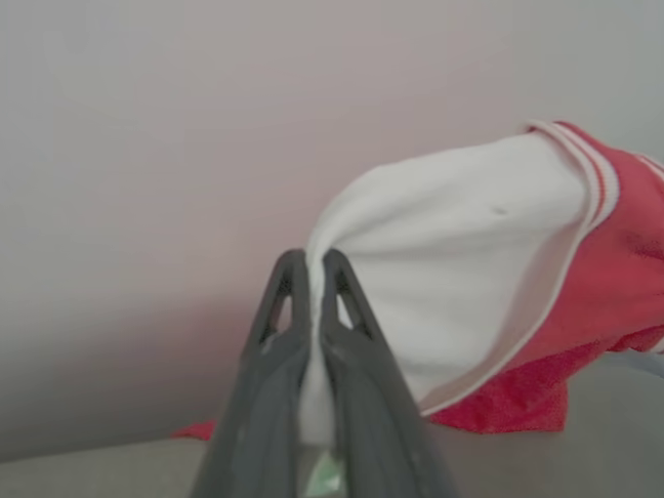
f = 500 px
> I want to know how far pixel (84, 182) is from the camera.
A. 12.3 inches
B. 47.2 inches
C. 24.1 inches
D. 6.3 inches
A
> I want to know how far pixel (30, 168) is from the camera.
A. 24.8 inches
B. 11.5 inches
B
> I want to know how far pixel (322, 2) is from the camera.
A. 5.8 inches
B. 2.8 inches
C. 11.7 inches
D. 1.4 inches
C
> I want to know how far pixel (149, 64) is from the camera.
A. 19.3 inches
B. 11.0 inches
B
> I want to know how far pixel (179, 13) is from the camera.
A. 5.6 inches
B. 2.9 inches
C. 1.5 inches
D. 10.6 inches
D
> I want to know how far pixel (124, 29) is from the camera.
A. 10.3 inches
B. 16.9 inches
A
